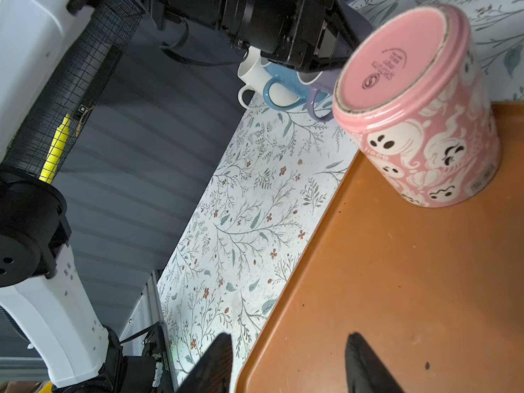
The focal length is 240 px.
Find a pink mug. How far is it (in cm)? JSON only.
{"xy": [412, 105], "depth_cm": 12.9}
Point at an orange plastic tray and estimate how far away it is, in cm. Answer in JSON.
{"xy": [495, 287], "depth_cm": 16.4}
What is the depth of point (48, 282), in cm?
25.7
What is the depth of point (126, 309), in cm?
68.8
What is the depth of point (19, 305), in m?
0.260
